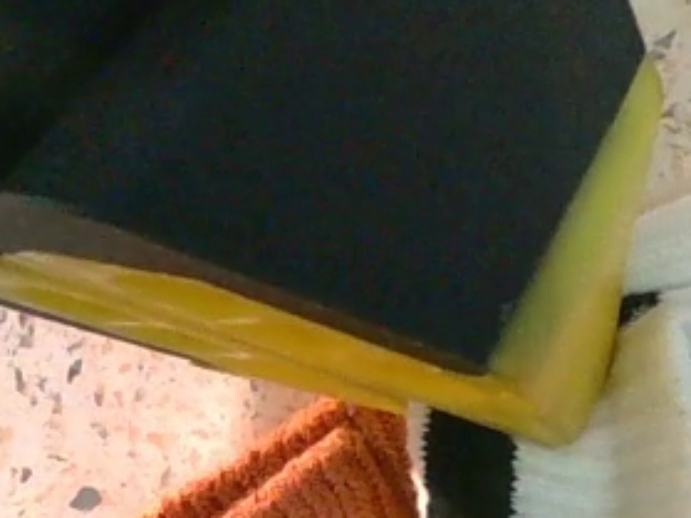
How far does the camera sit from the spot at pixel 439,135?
approximately 70 mm
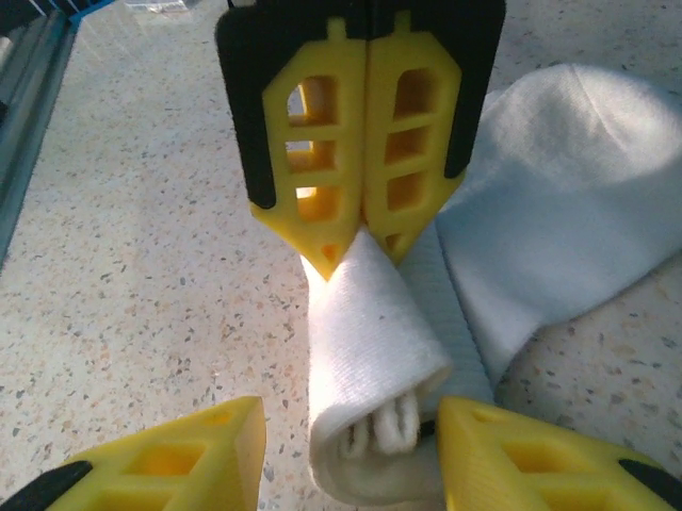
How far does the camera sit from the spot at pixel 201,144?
approximately 235 mm
